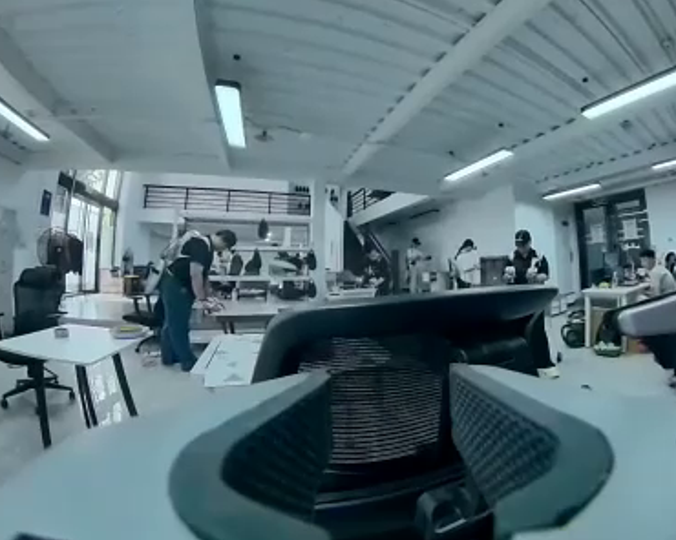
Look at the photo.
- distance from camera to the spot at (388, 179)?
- 446 cm.
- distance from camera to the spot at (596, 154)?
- 288 cm.
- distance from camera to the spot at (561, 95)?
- 186 cm.
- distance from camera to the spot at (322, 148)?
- 382 cm.
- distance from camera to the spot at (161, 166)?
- 390 cm.
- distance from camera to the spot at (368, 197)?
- 551 cm.
